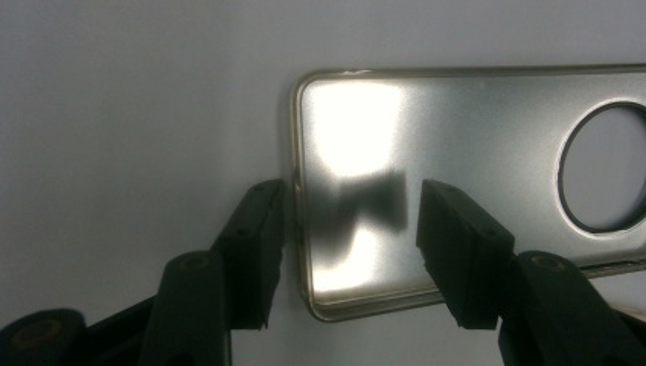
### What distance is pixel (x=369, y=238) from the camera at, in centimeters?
11.8

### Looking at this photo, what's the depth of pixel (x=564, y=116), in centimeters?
12.8

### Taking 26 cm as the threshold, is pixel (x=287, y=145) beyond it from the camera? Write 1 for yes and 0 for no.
0

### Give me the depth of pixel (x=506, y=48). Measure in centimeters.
11.7

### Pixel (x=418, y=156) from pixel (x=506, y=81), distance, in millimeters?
43

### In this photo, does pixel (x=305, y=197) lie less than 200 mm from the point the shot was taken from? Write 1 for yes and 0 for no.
1

